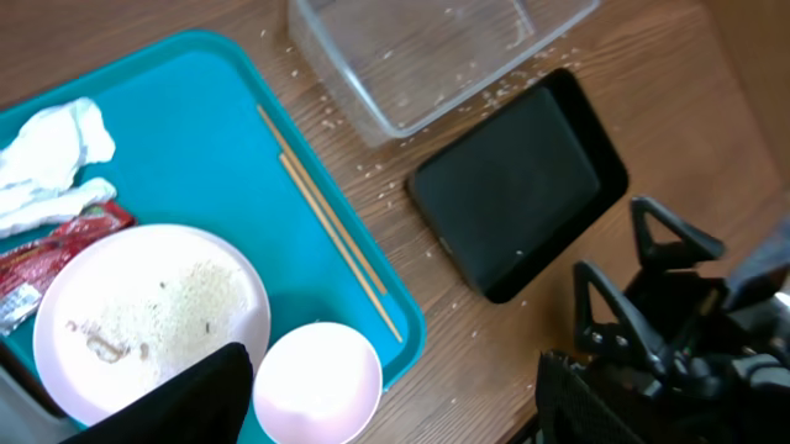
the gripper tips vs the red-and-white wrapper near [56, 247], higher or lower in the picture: lower
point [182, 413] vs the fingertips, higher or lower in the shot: lower
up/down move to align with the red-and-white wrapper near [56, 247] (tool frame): down by 9.3 cm
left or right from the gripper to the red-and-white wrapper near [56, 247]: left
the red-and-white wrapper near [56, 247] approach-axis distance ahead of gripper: 21.8 cm
